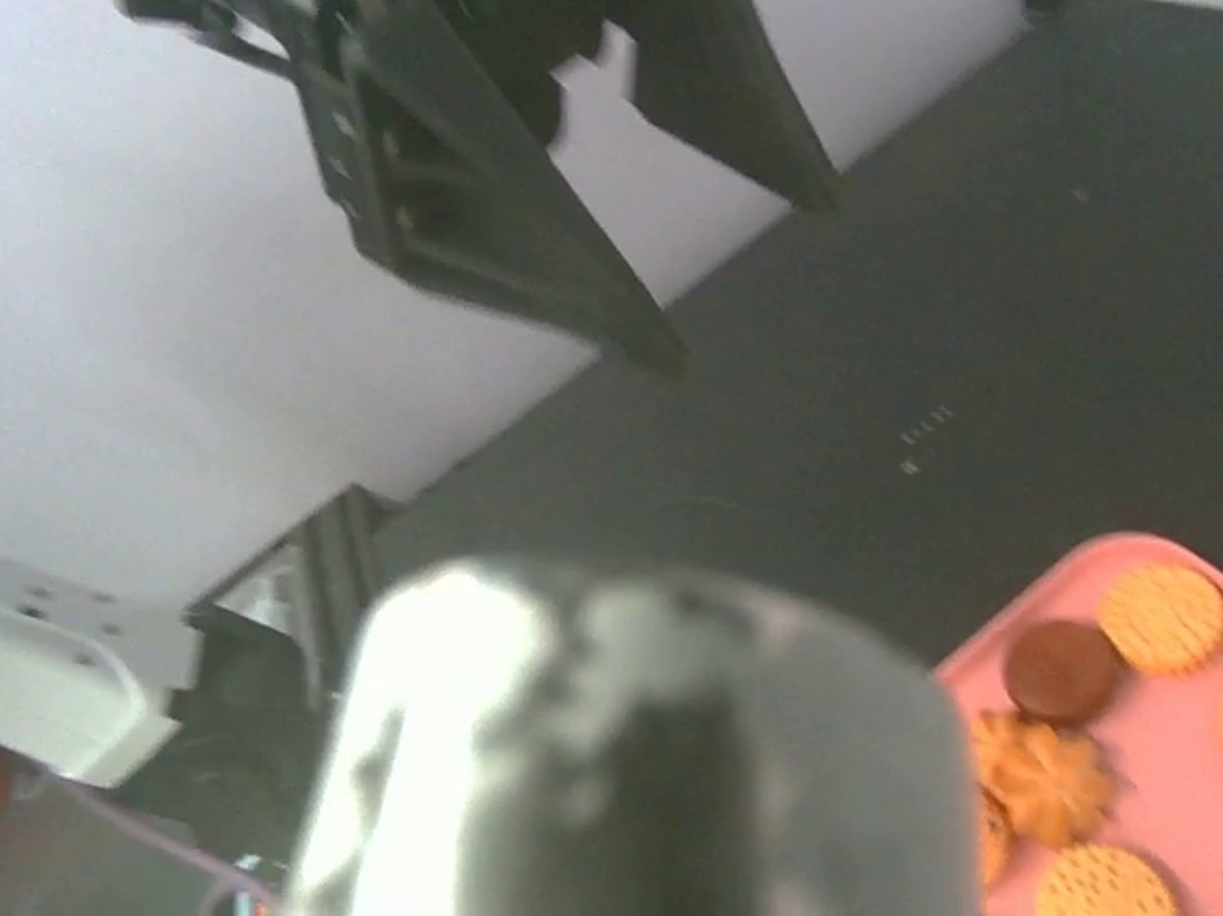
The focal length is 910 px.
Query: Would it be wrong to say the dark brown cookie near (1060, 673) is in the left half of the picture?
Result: yes
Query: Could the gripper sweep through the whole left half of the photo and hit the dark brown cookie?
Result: no
